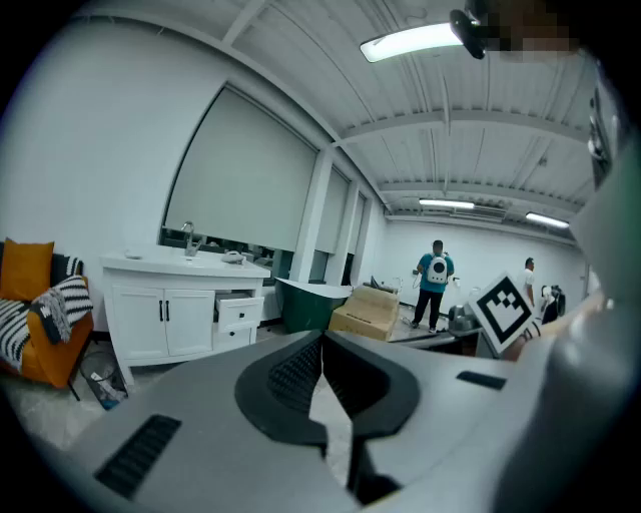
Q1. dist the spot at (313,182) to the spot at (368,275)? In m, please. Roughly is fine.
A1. Best guess: 2.72 metres.

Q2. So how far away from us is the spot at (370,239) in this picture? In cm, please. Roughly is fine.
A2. About 367 centimetres.

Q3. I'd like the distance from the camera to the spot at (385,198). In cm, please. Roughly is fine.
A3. Approximately 378 centimetres.

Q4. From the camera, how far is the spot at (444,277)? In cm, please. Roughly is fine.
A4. Its depth is about 202 centimetres.

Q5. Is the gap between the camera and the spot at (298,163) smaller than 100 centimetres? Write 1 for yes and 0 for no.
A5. 0

